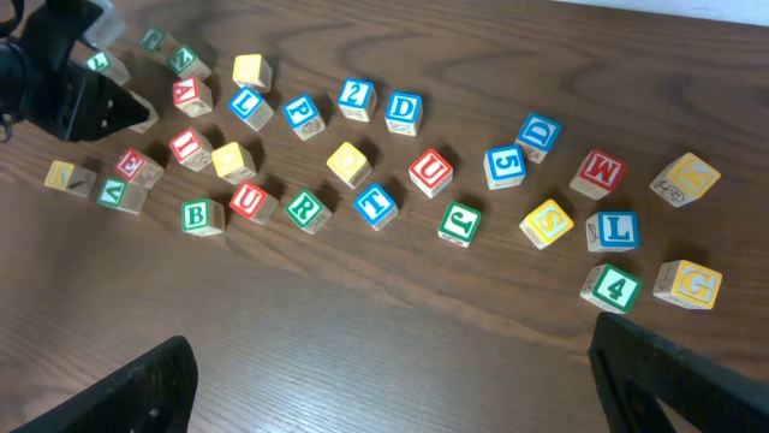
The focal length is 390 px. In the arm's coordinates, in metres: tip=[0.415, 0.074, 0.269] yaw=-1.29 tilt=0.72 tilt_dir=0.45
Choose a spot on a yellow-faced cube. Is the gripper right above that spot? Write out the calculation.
Yellow-faced cube: pixel (546, 224)
Where the gripper would land: (425, 335)
Offset right in the image ≈ 0.107 m
Offset up in the image ≈ 0.092 m
Image right, in the arm's axes = (cos(yaw), sin(yaw)) = (cos(-1.29), sin(-1.29)) = (0.277, -0.961)
Image up, in the arm's axes = (-sin(yaw), cos(yaw)) = (0.961, 0.277)
Move = offset right * image right + offset up * image up = 0.107 * (0.277, -0.961) + 0.092 * (0.961, 0.277) = (0.118, -0.077) m
Target = tip + move = (0.415, 0.074) + (0.118, -0.077) = (0.533, -0.003) m
Length of the move = sqrt(0.118^2 + (-0.077)^2) = 0.141 m
Lined up (within 0.02 m)? 0.141 >= 0.02, so no
